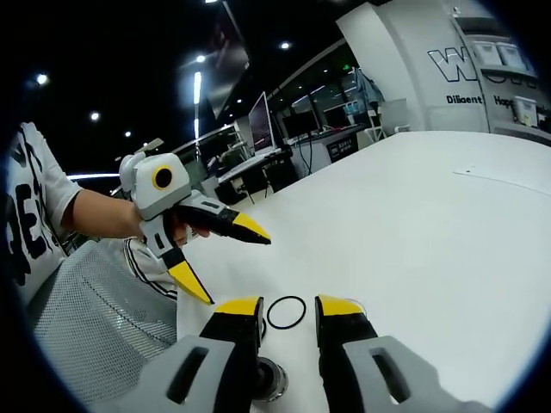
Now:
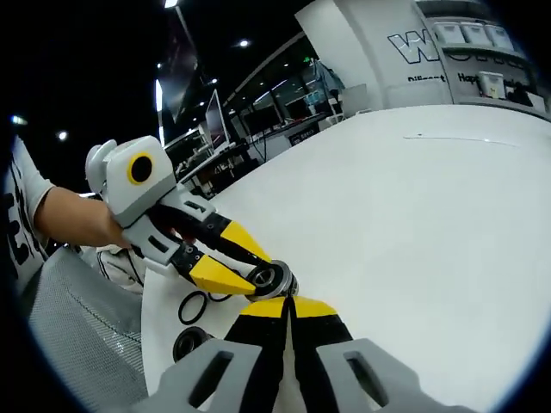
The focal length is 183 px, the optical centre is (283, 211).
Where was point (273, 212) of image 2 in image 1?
[332, 237]
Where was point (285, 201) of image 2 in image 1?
[344, 227]
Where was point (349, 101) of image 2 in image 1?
[389, 115]
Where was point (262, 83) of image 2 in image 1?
[300, 87]
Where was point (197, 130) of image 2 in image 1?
[232, 126]
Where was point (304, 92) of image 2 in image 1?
[343, 100]
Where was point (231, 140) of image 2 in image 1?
[276, 145]
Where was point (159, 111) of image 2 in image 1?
[196, 104]
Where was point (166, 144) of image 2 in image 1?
[200, 137]
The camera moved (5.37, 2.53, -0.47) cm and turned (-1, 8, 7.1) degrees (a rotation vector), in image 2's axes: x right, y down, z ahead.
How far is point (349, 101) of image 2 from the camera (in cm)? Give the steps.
In image 1: (389, 115)
Lens distortion: too large to triangulate
Estimated depth ≈ 186.2 cm
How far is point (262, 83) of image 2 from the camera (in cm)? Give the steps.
In image 1: (300, 87)
Lens distortion: too large to triangulate
Estimated depth ≈ 352.5 cm
